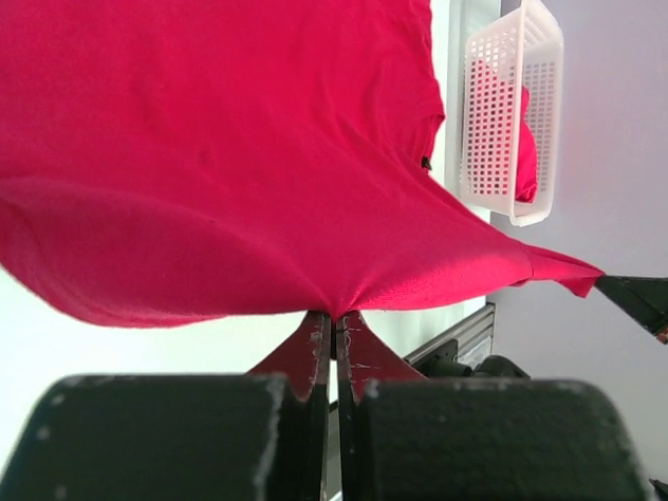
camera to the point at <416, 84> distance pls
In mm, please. 573
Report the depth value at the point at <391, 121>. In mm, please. 533
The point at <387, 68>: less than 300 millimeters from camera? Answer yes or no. no
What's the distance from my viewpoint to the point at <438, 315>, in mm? 722
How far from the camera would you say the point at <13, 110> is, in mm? 237
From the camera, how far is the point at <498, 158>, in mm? 651
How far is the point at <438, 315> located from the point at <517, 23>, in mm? 473
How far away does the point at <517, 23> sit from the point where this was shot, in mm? 604
